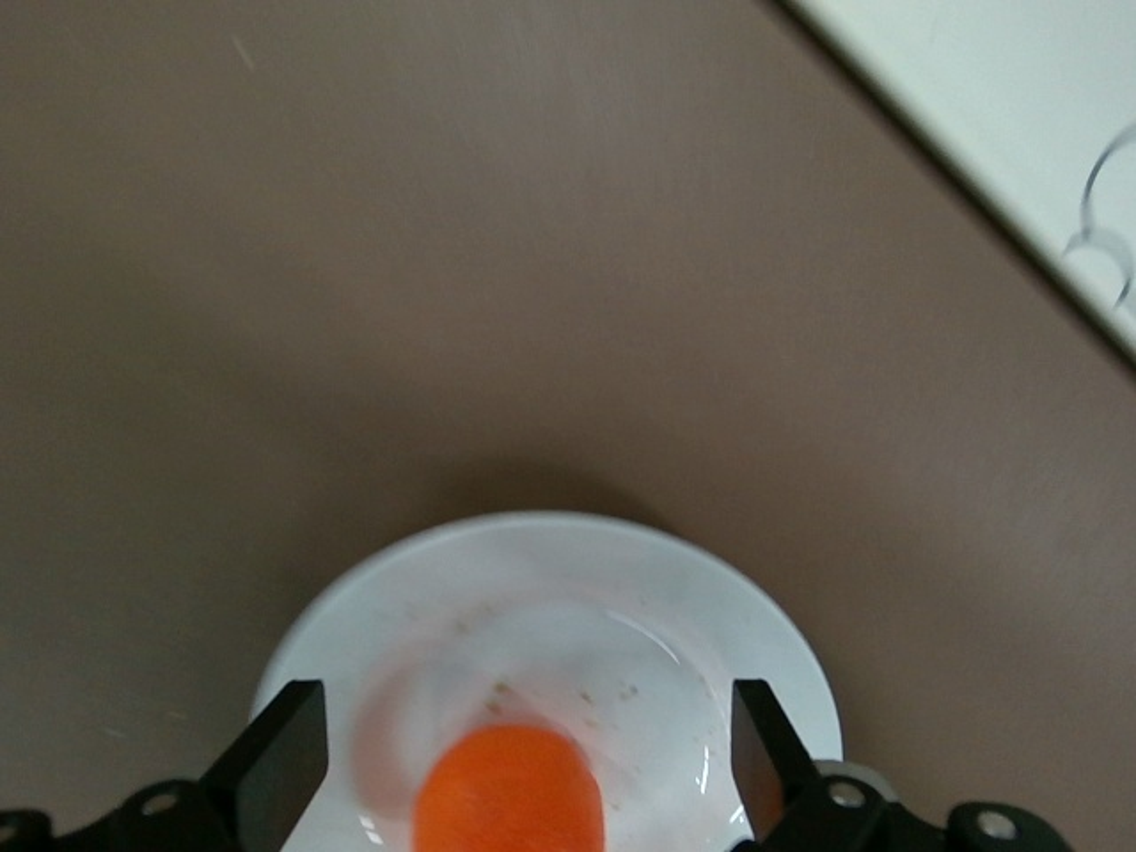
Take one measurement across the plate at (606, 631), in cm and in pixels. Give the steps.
Actual span ≈ 21.3 cm
Edges: (261, 682), (826, 682)
Span in pixels = 826 - 261 = 565 px
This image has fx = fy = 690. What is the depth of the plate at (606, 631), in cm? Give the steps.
Depth = focal length * actual span / span in pixels = 690 * 21.3 / 565 = 26.0 cm
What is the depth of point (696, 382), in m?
0.262
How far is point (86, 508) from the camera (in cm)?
27.1
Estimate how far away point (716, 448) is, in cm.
26.9
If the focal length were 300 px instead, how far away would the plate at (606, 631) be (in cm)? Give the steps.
Depth = focal length * actual span / span in pixels = 300 * 21.3 / 565 = 11.3 cm
